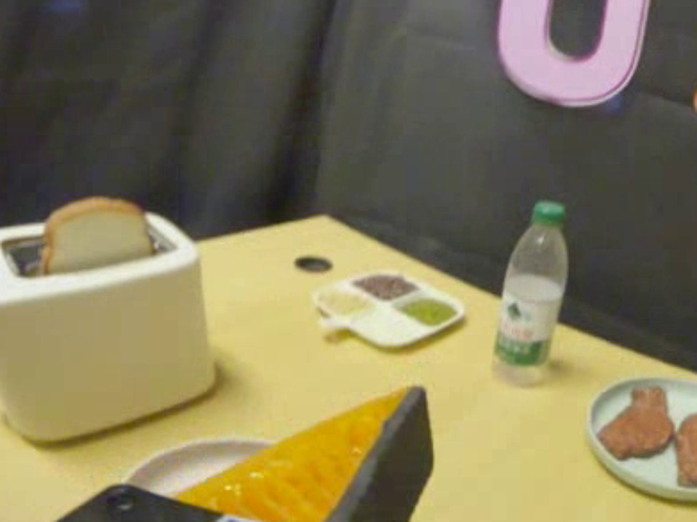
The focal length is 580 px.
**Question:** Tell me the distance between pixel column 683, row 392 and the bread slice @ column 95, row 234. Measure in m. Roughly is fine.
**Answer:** Approximately 0.62 metres.

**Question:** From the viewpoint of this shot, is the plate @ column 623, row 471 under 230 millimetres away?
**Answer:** no

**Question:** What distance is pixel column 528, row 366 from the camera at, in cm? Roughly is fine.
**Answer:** It's 61 centimetres away.

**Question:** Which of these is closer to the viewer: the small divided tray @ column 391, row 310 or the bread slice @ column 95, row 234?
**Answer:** The bread slice, I think.

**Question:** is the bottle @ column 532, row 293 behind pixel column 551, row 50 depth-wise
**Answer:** no

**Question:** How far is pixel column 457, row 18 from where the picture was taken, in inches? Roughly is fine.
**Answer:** Roughly 34 inches from the viewpoint.

